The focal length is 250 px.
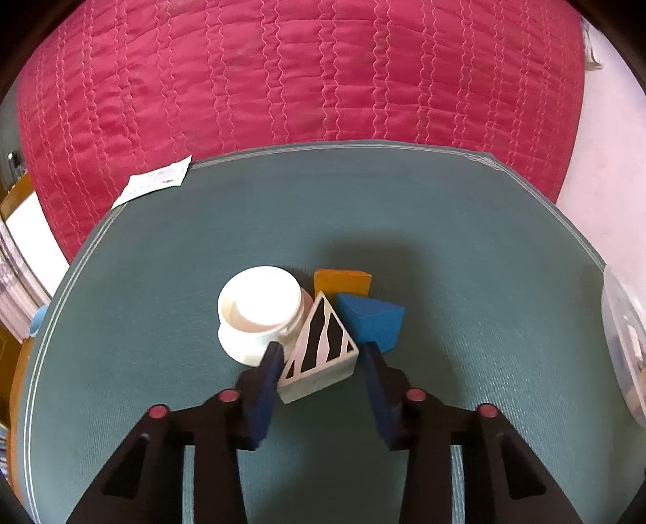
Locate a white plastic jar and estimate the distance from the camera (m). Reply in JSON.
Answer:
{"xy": [259, 315], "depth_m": 0.132}

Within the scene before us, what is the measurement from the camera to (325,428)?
11.2cm

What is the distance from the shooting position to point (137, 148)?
1.115 ft

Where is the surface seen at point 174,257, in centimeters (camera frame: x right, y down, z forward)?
(-14.1, -2.6, 20.3)

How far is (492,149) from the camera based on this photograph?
459 millimetres

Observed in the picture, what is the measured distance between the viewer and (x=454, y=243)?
0.207 metres

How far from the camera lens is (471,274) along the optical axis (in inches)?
7.15

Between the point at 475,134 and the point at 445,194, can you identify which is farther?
the point at 475,134

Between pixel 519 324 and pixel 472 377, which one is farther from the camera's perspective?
pixel 519 324

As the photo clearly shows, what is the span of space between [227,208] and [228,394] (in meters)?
0.228

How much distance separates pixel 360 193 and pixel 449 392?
8.67 inches

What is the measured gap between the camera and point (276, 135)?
1.318ft

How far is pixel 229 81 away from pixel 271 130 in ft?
0.436

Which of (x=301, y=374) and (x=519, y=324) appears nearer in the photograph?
(x=301, y=374)

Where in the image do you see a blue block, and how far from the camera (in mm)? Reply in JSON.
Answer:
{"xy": [372, 321], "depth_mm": 117}

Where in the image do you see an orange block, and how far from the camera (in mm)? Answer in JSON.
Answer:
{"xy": [342, 282], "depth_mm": 129}

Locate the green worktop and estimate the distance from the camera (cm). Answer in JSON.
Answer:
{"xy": [464, 250], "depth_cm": 20.1}

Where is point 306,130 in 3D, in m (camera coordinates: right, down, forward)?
(-0.035, -0.291, 0.406)

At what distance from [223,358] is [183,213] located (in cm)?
20.2

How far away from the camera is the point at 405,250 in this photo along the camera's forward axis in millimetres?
200

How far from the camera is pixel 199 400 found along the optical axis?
0.120 meters
